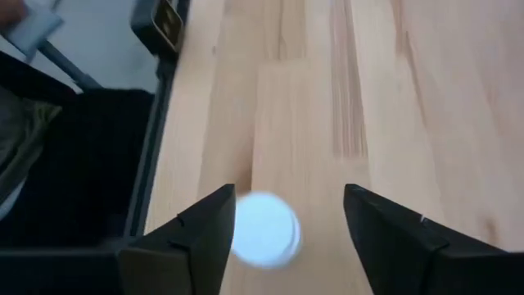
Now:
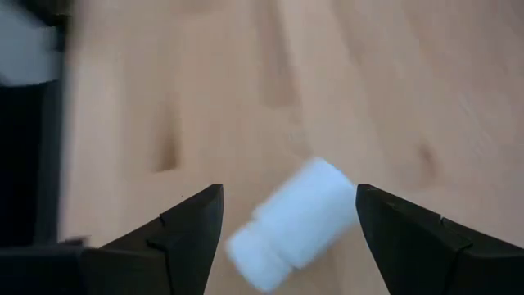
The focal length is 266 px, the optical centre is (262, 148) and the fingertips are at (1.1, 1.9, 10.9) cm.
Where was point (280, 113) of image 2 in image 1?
[346, 163]
